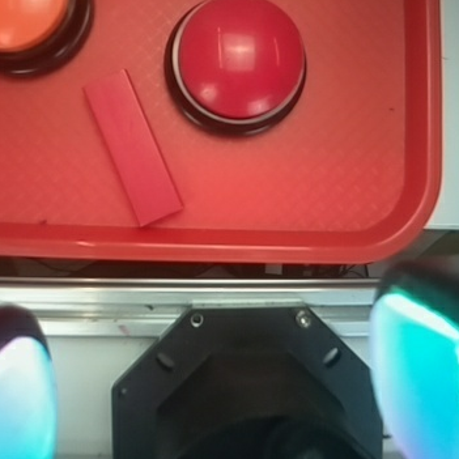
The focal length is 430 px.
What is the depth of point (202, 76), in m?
0.238
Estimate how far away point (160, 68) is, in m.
0.268
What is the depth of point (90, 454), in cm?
25.4
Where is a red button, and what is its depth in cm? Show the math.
Position in the image: (237, 52)
Edge pixels: (171, 58), (304, 58)
Span in pixels = 304 − 171 = 133 px
Actual span ≈ 7.5 cm
Distance from the camera = focal length × actual span ÷ span in pixels = 430 × 7.5 ÷ 133 = 24.2 cm
